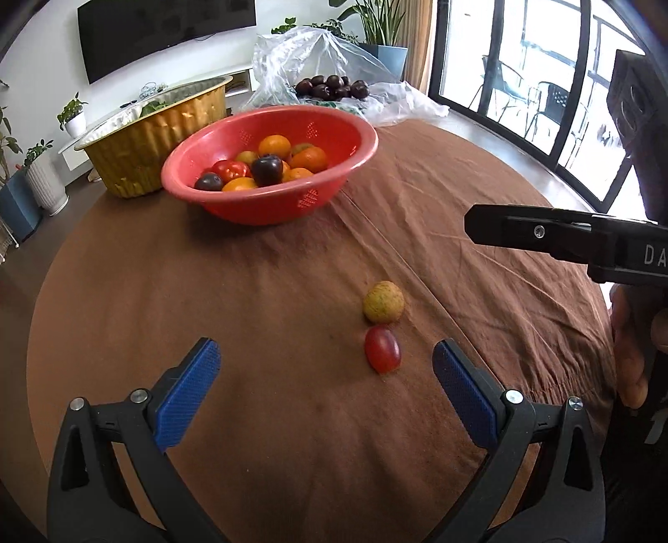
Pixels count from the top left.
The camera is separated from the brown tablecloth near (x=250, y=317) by 0.16 metres.
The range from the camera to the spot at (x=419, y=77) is 1.81 metres.
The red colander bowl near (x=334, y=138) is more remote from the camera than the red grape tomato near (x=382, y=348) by 0.12 metres.
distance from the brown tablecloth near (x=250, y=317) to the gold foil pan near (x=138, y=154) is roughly 0.23 metres
